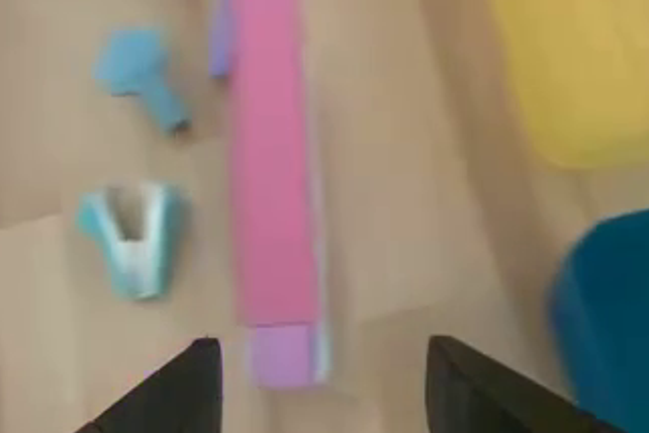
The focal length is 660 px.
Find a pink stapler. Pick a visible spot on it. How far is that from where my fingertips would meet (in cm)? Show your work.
Where the fingertips would meet: at (330, 365), depth ≈ 10.9 cm
Pink stapler: at (257, 57), depth ≈ 25.4 cm
Forward = object depth - fingertip depth = 25.4 - 10.9 = 14.5 cm
Right of the fingertips ≈ -1.4 cm
Down from the fingertips ≈ -9.5 cm
Straight-line distance = sqrt(forward^2 + right^2 + down^2) = sqrt(14.5^2 + (-1.4)^2 + (-9.5)^2) = 17.4 cm
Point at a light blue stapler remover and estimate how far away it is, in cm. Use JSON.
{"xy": [140, 257], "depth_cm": 31.0}
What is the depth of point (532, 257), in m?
0.298
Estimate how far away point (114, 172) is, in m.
0.336
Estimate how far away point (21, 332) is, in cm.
32.5
